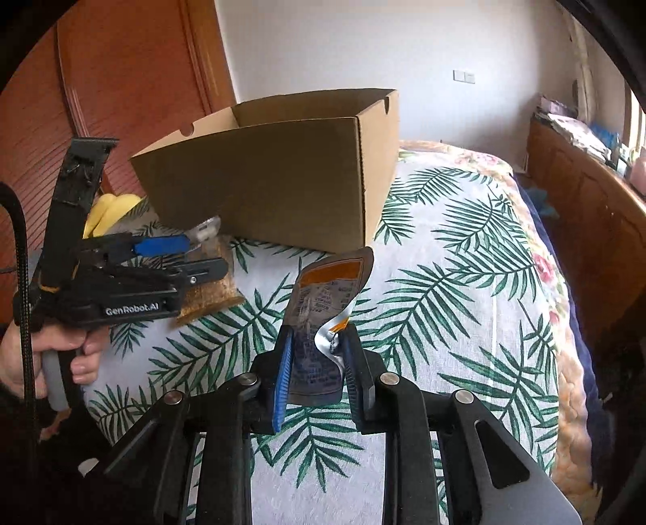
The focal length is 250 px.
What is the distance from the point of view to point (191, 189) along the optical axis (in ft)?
0.765

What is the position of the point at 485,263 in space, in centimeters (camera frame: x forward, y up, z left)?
(19.1, 0.4, -15.7)

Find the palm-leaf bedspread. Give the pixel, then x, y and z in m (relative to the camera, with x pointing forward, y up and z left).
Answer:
(444, 283), at (0.185, -0.013, -0.106)

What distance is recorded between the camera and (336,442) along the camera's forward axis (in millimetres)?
116

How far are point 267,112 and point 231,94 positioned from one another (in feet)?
6.651

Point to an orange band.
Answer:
(331, 273)

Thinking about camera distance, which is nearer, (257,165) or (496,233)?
(257,165)

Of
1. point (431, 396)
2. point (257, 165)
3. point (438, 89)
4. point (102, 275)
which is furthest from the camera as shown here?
point (438, 89)

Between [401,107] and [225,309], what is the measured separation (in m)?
1.996

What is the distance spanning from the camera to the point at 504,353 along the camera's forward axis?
0.430ft

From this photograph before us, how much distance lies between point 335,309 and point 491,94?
2.104 m

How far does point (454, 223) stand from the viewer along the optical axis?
0.237 meters

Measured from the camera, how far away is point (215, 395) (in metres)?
0.069

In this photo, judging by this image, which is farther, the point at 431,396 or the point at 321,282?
the point at 321,282

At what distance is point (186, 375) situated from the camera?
15.6 centimetres

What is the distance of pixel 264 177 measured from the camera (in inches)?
7.45

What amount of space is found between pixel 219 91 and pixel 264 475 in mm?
2368

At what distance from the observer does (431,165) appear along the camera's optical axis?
0.334 meters

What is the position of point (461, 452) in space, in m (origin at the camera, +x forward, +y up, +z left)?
(0.046, -0.051, -0.040)
